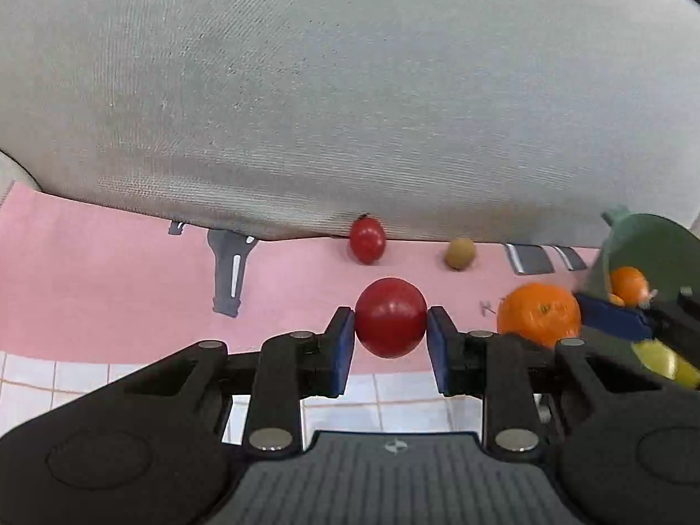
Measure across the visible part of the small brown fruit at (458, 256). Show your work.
True span ≈ 2.8 cm
Opposite edges: (452, 269), (468, 238)
Span in the image = √((468 − 452)² + (269 − 238)²) = 35 px
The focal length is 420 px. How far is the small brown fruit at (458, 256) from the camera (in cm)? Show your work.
Depth = focal length × true span ÷ span in the image = 420 × 2.8 ÷ 35 = 33.6 cm
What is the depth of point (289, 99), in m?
0.262
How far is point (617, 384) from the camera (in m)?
0.075
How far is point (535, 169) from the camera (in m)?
0.329
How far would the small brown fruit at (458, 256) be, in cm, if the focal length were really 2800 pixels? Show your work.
Depth = focal length × true span ÷ span in the image = 2800 × 2.8 ÷ 35 = 224.0 cm
